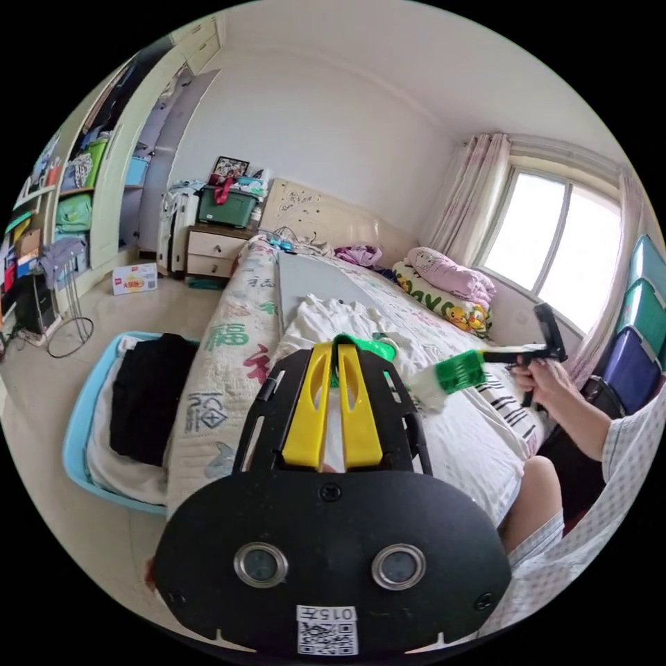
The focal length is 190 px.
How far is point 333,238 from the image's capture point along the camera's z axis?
6.921 ft

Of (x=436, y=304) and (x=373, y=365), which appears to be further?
(x=436, y=304)

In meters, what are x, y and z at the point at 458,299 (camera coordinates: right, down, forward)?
(0.961, -0.312, 1.334)

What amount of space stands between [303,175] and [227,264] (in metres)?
1.292

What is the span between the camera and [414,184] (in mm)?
1967

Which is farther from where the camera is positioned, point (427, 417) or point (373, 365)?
point (427, 417)

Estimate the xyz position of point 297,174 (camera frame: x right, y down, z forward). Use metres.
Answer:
(-0.412, -1.774, 1.625)

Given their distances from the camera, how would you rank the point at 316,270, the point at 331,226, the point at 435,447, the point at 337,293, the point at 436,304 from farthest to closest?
the point at 331,226 → the point at 436,304 → the point at 316,270 → the point at 337,293 → the point at 435,447

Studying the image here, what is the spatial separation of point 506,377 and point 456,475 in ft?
3.084

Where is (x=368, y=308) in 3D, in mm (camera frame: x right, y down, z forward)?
(134, -128, 800)

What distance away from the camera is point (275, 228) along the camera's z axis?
1818 millimetres

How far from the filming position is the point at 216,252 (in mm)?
1347

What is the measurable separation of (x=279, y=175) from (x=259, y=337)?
2129 mm

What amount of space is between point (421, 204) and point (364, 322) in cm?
257.8

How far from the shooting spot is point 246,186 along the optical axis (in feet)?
4.315

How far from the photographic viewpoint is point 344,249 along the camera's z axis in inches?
81.60

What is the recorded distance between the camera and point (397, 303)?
46.07 inches

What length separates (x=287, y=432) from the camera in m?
0.070

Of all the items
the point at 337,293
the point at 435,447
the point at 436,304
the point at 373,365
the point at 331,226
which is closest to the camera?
the point at 373,365

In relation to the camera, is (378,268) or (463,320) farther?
(378,268)

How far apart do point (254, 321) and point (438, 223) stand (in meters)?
2.648

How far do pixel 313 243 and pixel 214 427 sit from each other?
1903 millimetres

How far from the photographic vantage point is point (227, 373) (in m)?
0.304
